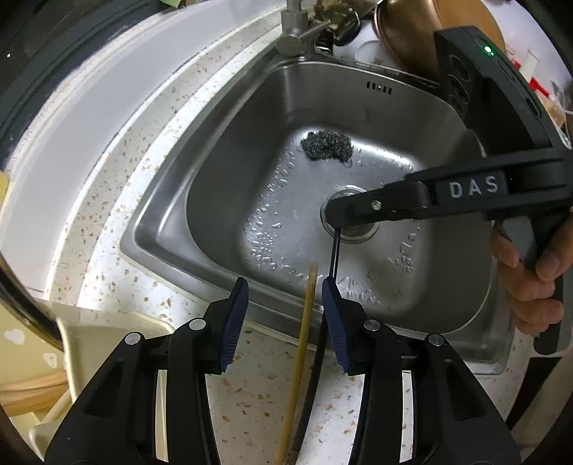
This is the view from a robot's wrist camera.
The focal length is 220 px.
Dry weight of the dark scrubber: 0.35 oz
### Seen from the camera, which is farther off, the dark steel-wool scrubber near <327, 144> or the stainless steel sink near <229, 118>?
The dark steel-wool scrubber.

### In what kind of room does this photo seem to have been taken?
It seems to have been taken in a kitchen.

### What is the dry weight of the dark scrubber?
The dark scrubber has a dry weight of 0.35 oz.

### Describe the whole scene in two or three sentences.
A wet metal sink with a dark, curly scrubber in it is set into a speckled light countertop. Two thin sticks, one pale and one dark, appear near the front edge of the sink by black gripper fingers. A hand is holding a black device on the right, and a cream-yellow container stands at the left.

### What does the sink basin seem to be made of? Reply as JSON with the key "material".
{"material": "metal"}

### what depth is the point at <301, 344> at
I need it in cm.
Roughly 13.0cm.

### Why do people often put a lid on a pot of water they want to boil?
A lid traps heat and steam, so the water boils sooner.

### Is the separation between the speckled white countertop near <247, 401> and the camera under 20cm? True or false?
True.

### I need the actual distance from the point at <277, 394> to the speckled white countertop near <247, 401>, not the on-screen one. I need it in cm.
Roughly 2.4cm.

